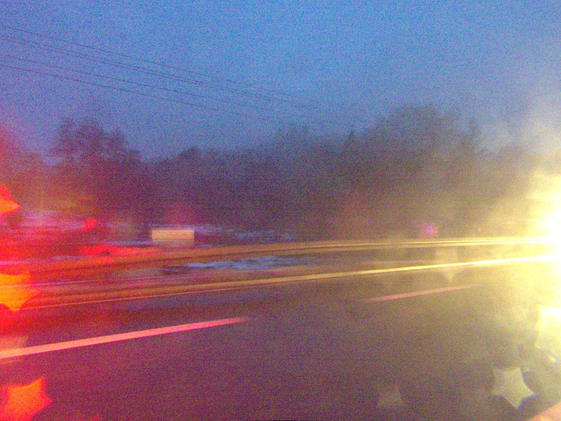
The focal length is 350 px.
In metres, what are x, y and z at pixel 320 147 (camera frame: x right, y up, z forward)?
(6.86, 10.18, 58.09)

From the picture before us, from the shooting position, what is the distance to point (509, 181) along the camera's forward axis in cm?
2652

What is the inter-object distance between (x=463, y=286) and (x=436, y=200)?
25422 millimetres

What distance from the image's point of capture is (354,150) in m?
63.4

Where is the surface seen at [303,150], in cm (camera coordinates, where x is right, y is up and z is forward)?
(392, 977, 5860)

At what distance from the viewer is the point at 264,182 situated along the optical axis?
234 feet

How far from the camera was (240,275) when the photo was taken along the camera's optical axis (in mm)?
7817

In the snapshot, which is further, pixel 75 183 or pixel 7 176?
pixel 75 183

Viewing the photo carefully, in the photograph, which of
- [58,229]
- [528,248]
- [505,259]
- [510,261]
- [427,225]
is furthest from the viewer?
[58,229]

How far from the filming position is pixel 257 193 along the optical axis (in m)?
72.8

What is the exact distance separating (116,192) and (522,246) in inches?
3016

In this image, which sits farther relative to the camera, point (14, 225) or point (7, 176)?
point (14, 225)

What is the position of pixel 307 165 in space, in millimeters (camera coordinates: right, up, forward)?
(4569, 7343, 58070)

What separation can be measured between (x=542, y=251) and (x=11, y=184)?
7574cm

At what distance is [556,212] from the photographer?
60.1m

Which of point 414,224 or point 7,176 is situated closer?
point 414,224

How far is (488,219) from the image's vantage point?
34499mm

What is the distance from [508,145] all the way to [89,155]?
77.5m

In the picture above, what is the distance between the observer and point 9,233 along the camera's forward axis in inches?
2519

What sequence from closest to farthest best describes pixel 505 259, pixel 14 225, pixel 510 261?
pixel 510 261 < pixel 505 259 < pixel 14 225

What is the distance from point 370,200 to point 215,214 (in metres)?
52.4

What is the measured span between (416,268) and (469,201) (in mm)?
27740

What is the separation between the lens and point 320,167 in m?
58.1
